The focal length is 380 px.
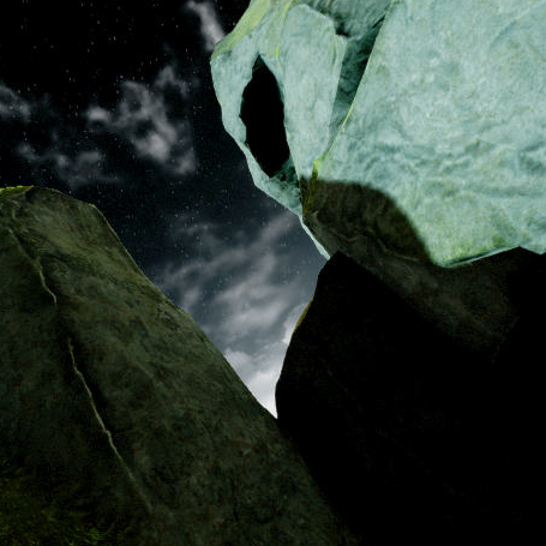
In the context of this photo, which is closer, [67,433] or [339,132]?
[67,433]

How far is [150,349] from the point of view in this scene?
7.22 ft

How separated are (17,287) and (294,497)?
1843 mm

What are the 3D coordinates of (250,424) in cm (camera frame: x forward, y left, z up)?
(230, 14, -90)

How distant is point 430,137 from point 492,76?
361 millimetres

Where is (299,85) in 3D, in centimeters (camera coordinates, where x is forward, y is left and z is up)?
(261, -18, 129)

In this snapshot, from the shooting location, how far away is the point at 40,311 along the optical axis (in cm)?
192

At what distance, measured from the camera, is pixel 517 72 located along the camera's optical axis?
55.5 inches

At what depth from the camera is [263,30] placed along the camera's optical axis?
3.47 m

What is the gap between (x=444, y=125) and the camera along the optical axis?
172 cm

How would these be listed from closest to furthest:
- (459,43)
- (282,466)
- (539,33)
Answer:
(539,33)
(459,43)
(282,466)

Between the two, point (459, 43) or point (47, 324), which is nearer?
point (459, 43)

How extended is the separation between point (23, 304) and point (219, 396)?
1.17 m

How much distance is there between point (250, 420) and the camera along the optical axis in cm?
233

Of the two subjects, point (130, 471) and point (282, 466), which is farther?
point (282, 466)

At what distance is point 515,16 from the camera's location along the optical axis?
1.36 metres

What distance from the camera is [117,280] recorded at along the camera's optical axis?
8.59 ft

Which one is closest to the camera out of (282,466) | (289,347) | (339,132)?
(282,466)

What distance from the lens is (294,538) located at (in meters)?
1.83

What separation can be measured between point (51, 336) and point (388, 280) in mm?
1835

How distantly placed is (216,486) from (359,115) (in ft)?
6.72

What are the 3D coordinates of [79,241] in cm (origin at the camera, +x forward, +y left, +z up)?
(295, 149, 24)

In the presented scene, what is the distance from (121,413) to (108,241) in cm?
189
